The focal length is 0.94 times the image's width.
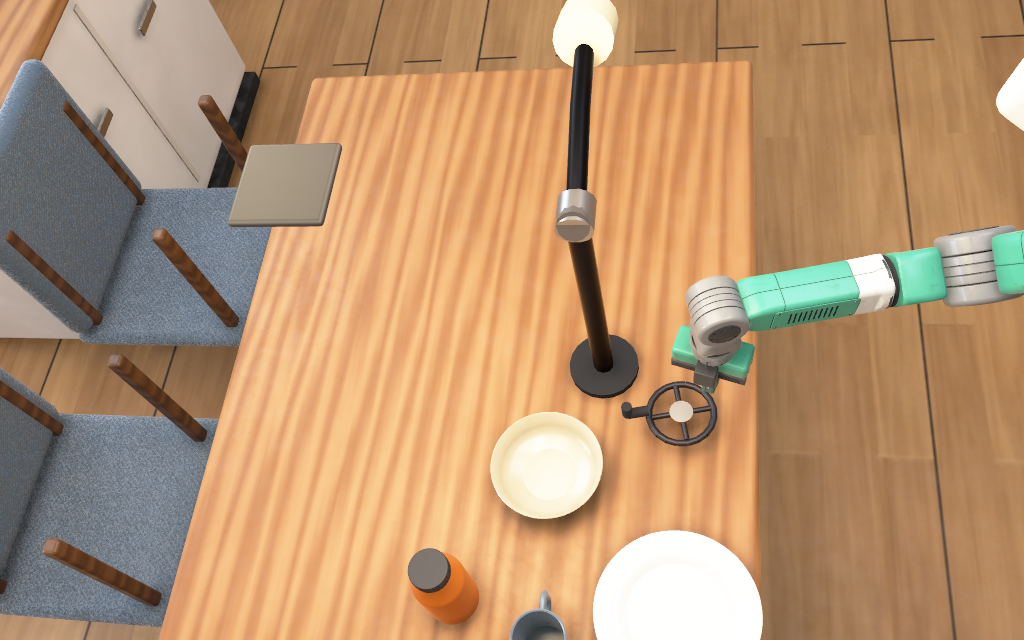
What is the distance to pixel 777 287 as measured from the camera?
4.207 feet

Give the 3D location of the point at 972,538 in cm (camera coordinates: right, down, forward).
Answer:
(105.5, 50.1, 221.7)

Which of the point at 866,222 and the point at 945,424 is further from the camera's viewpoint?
the point at 866,222

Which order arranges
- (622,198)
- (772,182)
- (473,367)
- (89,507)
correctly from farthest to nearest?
(772,182)
(89,507)
(622,198)
(473,367)

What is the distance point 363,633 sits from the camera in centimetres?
158.6

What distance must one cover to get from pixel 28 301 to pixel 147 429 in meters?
0.77

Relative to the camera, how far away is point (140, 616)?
1966 mm

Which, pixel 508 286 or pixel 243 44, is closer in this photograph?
pixel 508 286

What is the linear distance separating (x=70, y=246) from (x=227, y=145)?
0.43m

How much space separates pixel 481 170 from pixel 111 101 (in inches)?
46.15

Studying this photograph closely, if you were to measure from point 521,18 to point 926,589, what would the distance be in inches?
85.73

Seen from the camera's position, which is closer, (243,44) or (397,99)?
(397,99)

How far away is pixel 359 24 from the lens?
342.1cm

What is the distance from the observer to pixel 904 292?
127.3 cm

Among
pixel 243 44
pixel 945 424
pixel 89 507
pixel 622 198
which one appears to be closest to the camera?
pixel 622 198

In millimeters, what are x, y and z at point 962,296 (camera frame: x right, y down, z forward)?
(582, -30, 1250)

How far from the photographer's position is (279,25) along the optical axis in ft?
11.45

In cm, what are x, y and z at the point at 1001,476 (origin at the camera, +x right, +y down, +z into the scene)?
(115.1, 36.8, 227.5)

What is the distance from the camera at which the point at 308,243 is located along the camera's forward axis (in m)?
2.01

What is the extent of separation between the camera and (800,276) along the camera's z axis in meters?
1.29

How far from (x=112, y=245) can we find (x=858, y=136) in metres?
2.08

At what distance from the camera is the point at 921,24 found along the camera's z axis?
9.814 ft

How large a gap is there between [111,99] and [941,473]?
2.31 meters
